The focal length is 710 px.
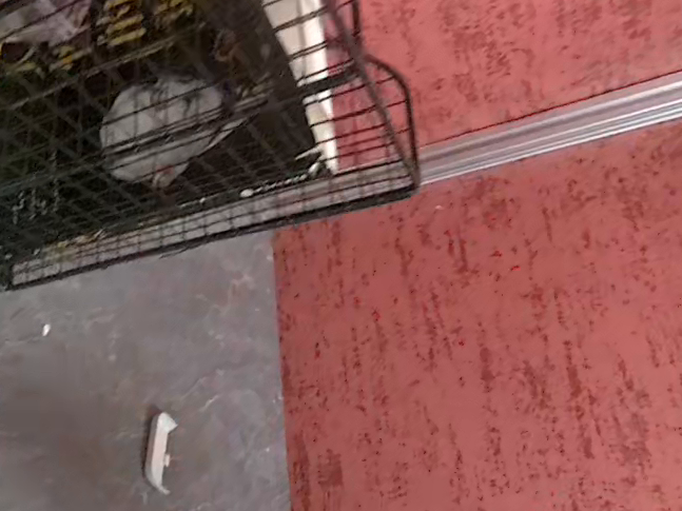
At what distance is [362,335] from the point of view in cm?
92.2

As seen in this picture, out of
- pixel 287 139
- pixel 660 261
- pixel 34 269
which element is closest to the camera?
pixel 287 139

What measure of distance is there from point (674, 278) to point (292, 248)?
0.415 metres

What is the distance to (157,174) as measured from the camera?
0.370 m

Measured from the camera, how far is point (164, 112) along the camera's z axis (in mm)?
377

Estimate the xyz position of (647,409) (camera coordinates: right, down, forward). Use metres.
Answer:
(0.285, 0.146, 0.822)

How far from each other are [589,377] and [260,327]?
1.122ft

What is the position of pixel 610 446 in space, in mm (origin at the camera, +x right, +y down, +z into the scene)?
(253, 182, 819)

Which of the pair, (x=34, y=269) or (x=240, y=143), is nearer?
(x=240, y=143)

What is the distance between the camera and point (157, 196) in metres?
0.369

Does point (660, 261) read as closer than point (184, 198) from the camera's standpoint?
No

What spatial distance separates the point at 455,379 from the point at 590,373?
0.428 ft

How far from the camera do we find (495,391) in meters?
0.864

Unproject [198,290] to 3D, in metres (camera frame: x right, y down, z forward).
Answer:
(-0.141, 0.032, 0.681)

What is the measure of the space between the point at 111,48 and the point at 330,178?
0.506 feet

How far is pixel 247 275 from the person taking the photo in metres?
0.816

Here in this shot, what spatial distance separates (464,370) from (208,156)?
0.575 m

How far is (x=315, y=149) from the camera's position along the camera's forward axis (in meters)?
0.345

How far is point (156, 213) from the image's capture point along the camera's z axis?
1.203ft

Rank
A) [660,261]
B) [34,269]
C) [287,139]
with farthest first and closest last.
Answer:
[660,261] → [34,269] → [287,139]

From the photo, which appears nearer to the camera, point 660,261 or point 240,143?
point 240,143

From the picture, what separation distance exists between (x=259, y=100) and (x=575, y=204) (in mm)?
617

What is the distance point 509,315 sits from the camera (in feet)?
2.907
